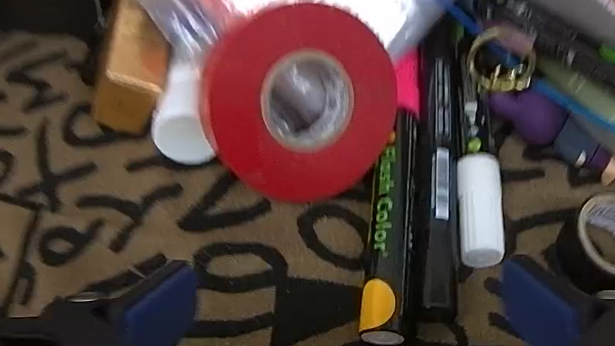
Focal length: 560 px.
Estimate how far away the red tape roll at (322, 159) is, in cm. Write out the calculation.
True size ≈ 7.3 cm
Edge pixels: (298, 3), (298, 201)
Size in pixels = 201 - 3 = 198 px
Depth = focal length * true size / size in pixels = 560 * 7.3 / 198 = 20.6 cm
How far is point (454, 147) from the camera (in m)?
0.231
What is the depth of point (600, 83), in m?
0.217
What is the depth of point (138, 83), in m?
0.209
